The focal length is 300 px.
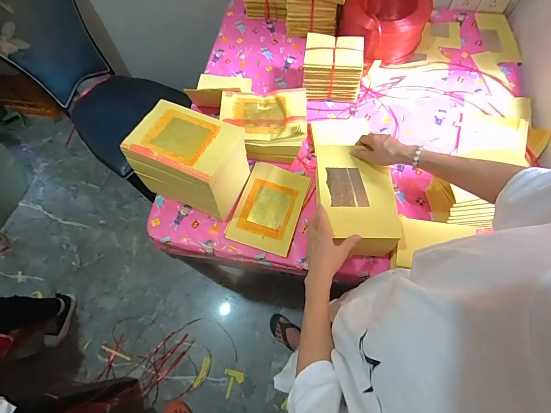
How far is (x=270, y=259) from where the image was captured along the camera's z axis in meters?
0.727

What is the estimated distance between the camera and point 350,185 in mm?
662

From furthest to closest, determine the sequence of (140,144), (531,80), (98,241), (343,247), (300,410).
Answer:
(98,241)
(531,80)
(140,144)
(343,247)
(300,410)

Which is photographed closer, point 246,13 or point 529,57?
point 529,57

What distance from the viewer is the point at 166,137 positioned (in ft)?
2.190

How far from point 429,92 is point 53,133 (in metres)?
2.016

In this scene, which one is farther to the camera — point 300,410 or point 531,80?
point 531,80

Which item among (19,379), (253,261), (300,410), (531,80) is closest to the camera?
(300,410)

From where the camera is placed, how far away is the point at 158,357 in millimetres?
1298

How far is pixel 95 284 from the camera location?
4.640ft

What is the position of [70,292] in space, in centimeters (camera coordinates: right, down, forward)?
(-96.7, 40.7, 138.2)

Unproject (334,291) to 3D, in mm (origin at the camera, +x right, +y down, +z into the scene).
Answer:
(145, 211, 740)

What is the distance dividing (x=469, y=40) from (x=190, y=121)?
91.8 cm

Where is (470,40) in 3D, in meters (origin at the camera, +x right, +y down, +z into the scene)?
(0.614, -0.525, 0.961)

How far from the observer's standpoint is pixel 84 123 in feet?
3.979

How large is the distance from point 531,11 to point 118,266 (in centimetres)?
188.9

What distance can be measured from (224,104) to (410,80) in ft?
1.854

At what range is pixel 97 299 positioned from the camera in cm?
139.0

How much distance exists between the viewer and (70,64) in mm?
1263

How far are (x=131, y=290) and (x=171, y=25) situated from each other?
1.398 meters

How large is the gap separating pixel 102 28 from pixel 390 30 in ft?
4.175

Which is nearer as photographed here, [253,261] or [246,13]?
[253,261]

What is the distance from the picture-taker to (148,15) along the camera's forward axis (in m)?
1.556
